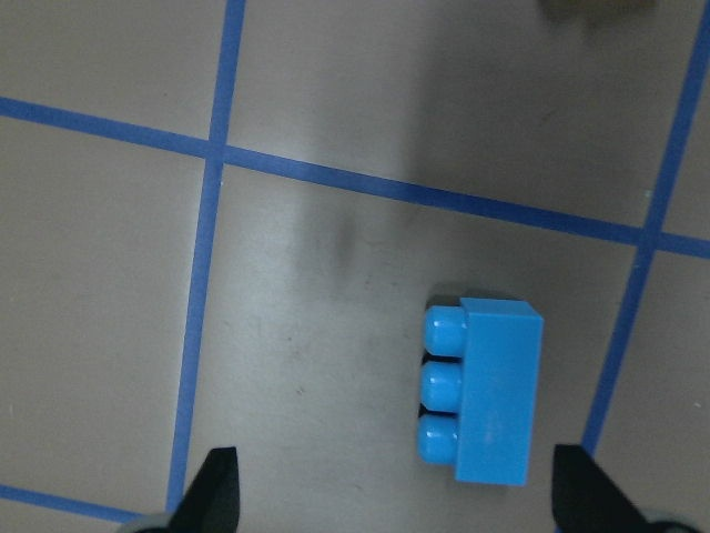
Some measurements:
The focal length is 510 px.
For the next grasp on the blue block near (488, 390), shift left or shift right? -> right
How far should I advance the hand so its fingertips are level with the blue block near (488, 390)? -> about 0.090 m
